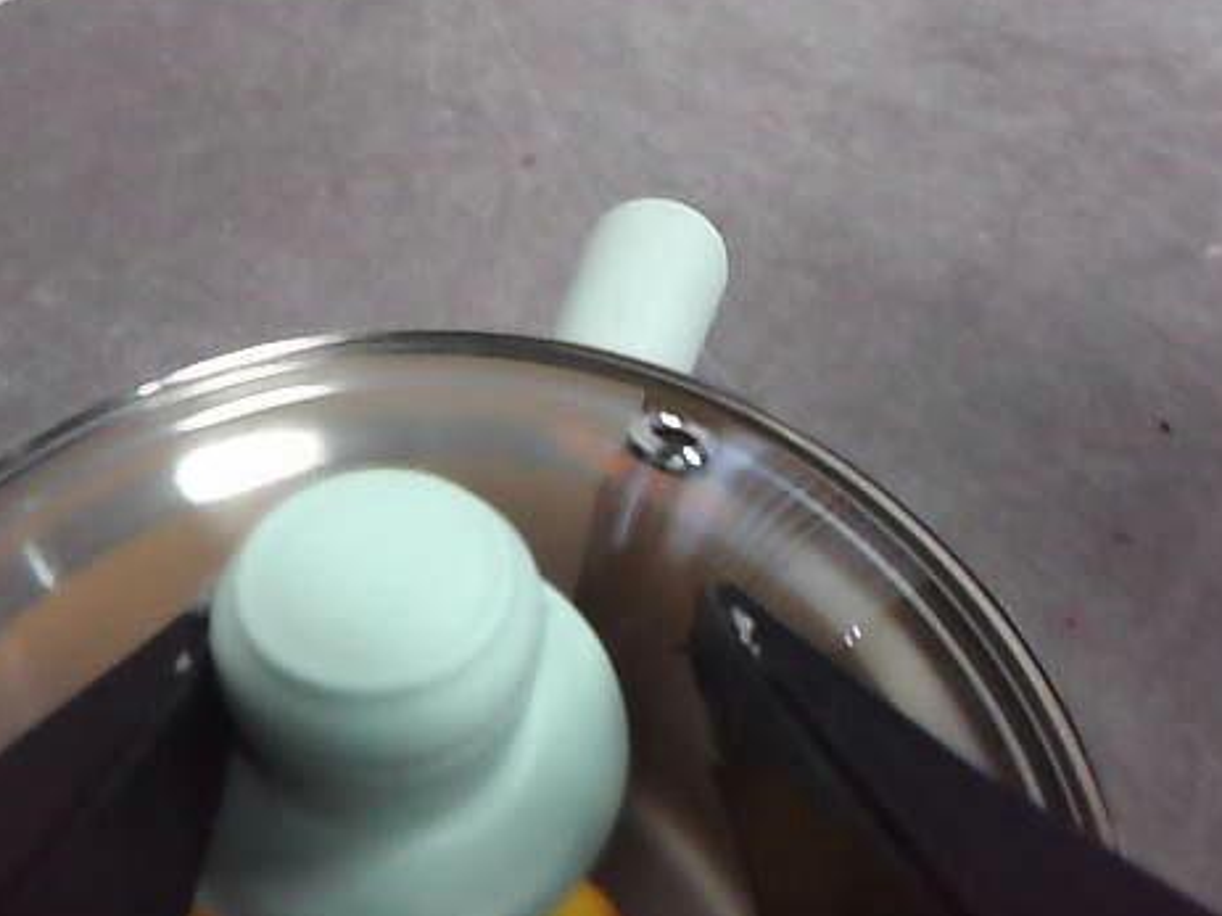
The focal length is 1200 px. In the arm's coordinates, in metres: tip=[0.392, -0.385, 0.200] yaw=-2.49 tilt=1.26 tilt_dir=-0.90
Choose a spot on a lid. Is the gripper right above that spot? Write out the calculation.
Lid: at (399, 582)
Spot straight below the gripper: (470, 586)
Offset right in the image ~ -0.005 m
Offset up in the image ~ -0.018 m
Image right, in the arm's axes = (cos(yaw), sin(yaw)) = (cos(-2.49), sin(-2.49)) = (-0.795, -0.606)
Image up, in the arm's axes = (-sin(yaw), cos(yaw)) = (0.606, -0.795)
Move = offset right * image right + offset up * image up = -0.005 * (-0.795, -0.606) + (-0.018) * (0.606, -0.795) = (-0.007, 0.017) m
Goal = tip + move = (0.392, -0.385) + (-0.007, 0.017) = (0.385, -0.368) m
Distance to move = sqrt((-0.007)**2 + 0.017**2) = 0.018 m
Lined up (within 0.02 m)? 0.018 < 0.02, so yes
